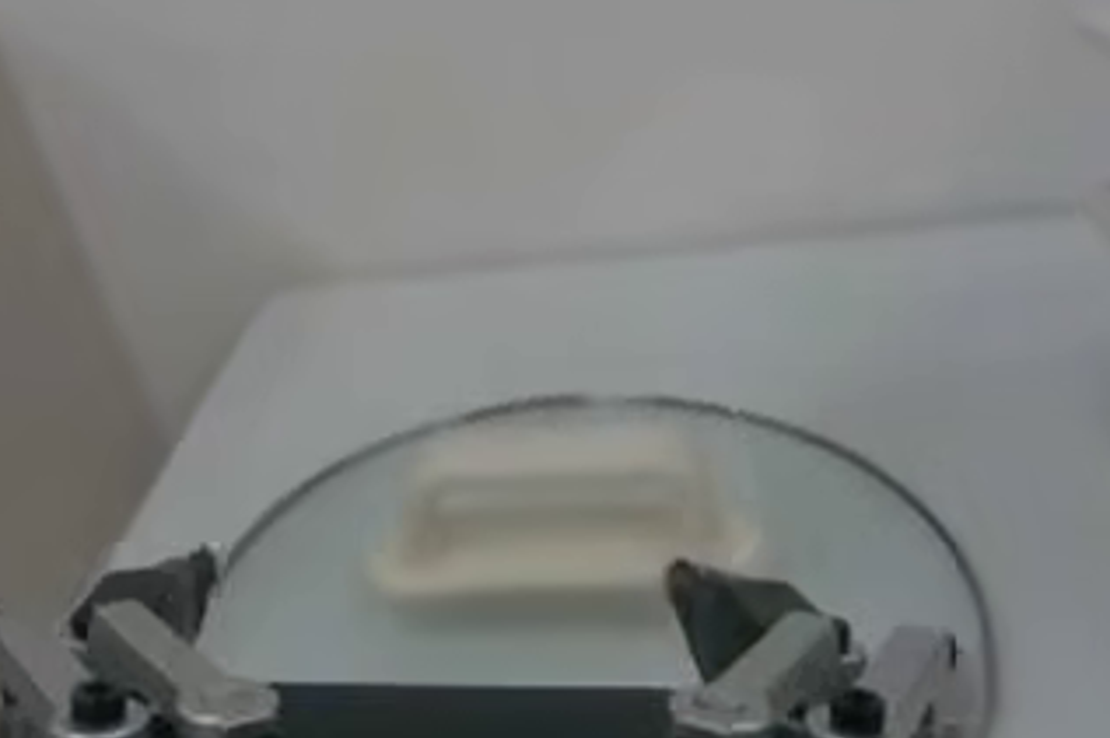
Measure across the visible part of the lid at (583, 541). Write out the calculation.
True size ≈ 28.0 cm
Edge pixels: (243, 540), (954, 544)
Size in the image = √((954 − 243)² + (544 − 540)²) = 711 px
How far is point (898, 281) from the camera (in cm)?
60.0
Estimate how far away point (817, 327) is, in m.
0.58
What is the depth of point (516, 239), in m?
0.72
